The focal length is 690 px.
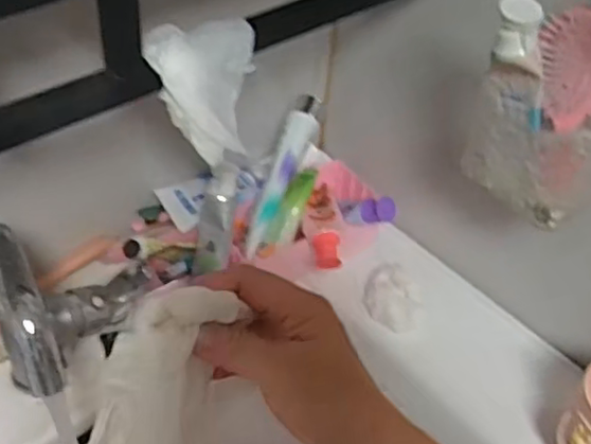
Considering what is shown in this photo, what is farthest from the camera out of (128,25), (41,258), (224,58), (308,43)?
(308,43)

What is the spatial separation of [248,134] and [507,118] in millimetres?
319

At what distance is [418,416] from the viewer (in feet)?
2.127

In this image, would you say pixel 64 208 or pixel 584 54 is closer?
pixel 584 54

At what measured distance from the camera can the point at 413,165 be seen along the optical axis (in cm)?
76.2

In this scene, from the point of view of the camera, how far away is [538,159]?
0.500 meters

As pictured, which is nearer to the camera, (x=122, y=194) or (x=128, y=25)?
(x=128, y=25)

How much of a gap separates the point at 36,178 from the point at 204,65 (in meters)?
0.249

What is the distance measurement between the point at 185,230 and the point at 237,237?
2.17 inches

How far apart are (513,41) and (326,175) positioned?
31.7 centimetres

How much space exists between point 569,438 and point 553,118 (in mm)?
246

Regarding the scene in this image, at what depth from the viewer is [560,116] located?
50.8 centimetres

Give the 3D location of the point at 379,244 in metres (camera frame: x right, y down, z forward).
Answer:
(0.089, 0.024, 0.744)

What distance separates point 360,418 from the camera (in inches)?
12.96

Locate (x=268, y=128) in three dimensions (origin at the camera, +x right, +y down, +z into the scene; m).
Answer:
(-0.030, -0.100, 0.746)

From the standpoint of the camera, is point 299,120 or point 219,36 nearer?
point 219,36

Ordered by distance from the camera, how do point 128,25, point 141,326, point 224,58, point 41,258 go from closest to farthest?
1. point 141,326
2. point 128,25
3. point 224,58
4. point 41,258

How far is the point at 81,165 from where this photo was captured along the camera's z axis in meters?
0.638

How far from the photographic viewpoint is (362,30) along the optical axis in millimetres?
708

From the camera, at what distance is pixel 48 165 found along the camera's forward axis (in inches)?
24.30

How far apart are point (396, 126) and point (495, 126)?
0.813 ft

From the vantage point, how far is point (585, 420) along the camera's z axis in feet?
1.748

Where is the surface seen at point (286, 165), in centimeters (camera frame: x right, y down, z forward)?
(-1.0, -5.5, 67.7)
